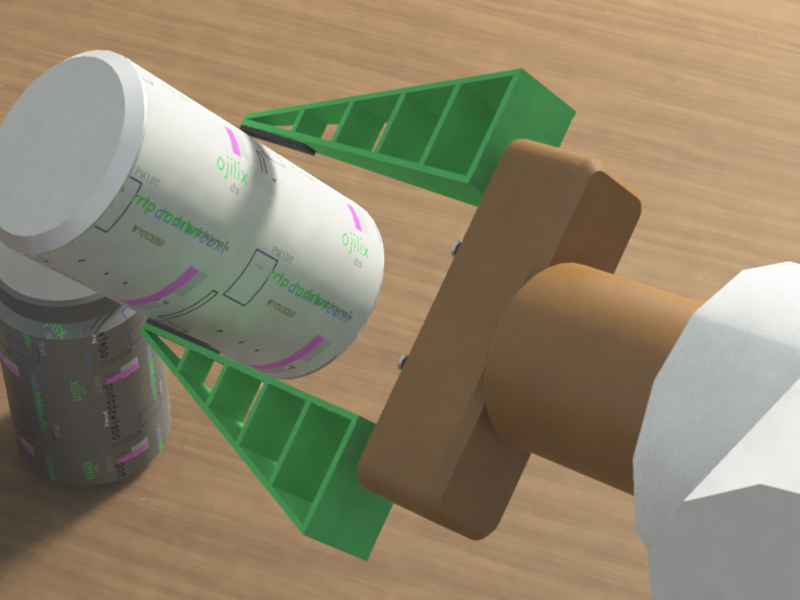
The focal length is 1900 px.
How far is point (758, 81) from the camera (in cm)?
115.6
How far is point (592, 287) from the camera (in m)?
0.474
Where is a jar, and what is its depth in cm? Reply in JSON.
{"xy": [78, 377], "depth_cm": 86.9}
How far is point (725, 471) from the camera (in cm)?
38.0
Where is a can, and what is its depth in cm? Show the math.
Position in the image: (184, 217)
Endpoints: (139, 312), (232, 126)
Size in pixels = √((232 − 139)² + (312 − 126)²) = 208 px
True size ≈ 6.4 cm
Distance = focal length × true size / size in pixels = 1900 × 6.4 / 208 = 58.5 cm
